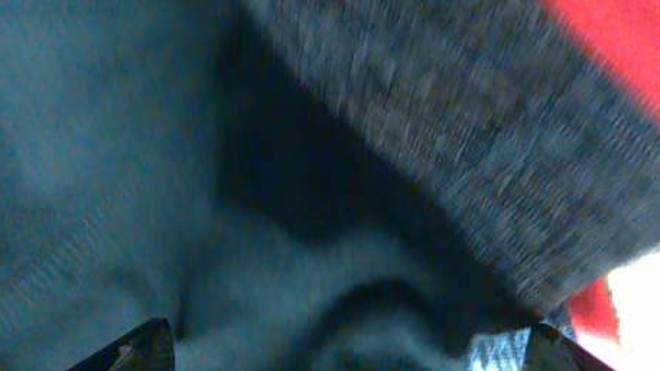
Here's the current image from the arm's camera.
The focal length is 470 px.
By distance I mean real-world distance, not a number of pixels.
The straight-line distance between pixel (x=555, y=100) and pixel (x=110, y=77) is 4.5 in.
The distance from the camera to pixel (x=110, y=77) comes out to 5.2 in.
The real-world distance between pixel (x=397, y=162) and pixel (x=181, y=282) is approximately 3.0 in.
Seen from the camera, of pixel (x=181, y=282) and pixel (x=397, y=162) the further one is pixel (x=181, y=282).
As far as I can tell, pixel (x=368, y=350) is 5.0 in from the camera.
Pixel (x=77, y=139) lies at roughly 5.3 in from the camera.
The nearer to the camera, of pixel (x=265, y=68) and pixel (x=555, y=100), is pixel (x=555, y=100).
